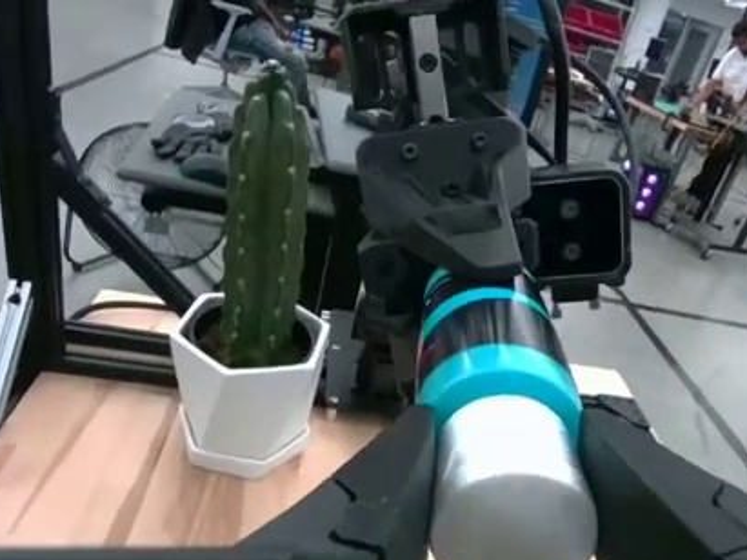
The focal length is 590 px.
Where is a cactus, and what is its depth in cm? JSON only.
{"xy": [268, 153], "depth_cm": 45.0}
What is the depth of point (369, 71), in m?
0.219
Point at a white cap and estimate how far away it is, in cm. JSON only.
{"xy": [515, 519], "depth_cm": 9.0}
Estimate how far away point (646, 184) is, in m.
5.115
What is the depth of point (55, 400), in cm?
59.6
